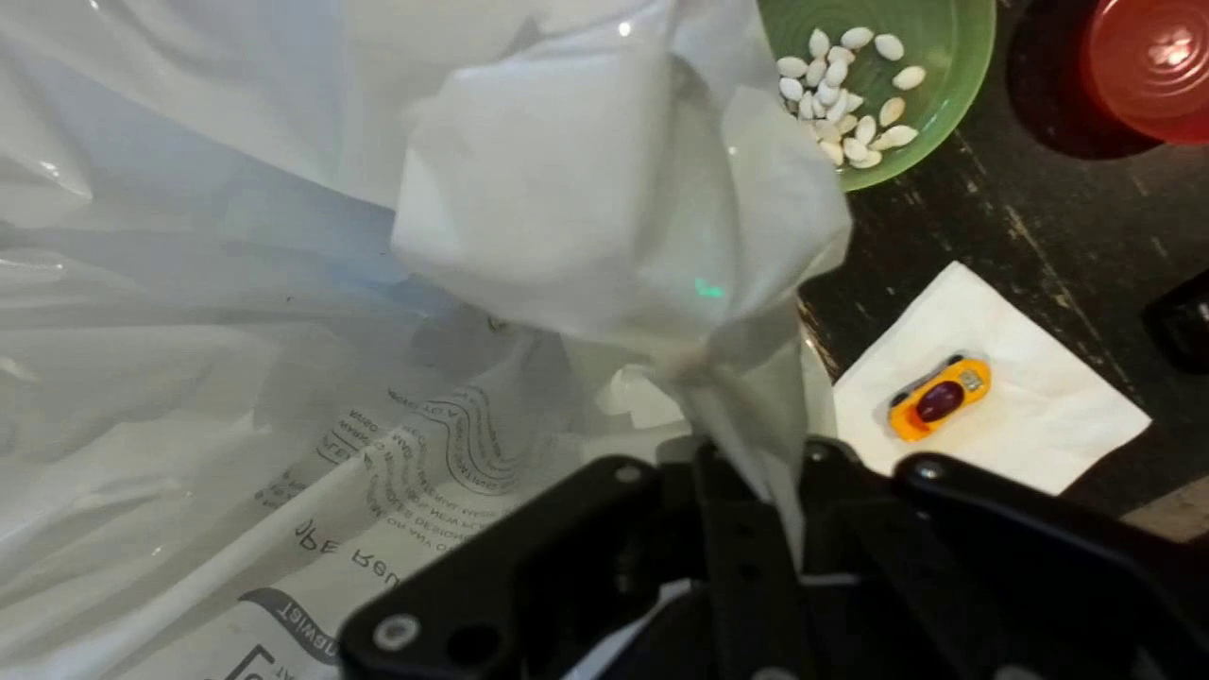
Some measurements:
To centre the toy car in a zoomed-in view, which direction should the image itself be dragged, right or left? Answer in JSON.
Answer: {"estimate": "left"}
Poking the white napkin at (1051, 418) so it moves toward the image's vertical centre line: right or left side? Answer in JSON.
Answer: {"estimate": "right"}
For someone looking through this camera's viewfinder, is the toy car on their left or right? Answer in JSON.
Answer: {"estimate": "right"}
